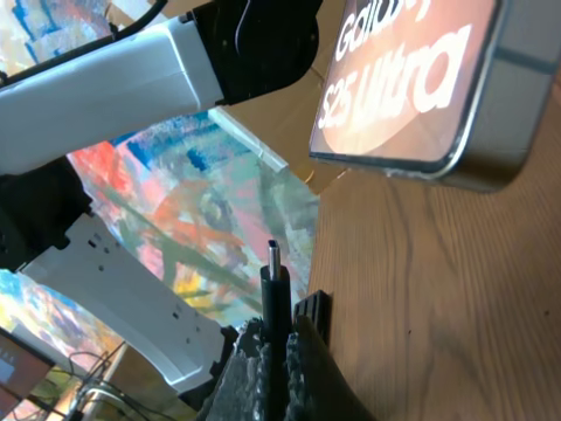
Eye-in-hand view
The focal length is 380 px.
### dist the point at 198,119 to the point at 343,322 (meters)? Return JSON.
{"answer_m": 0.572}

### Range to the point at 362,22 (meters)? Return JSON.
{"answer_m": 0.090}

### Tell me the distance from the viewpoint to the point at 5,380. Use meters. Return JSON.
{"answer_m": 1.486}

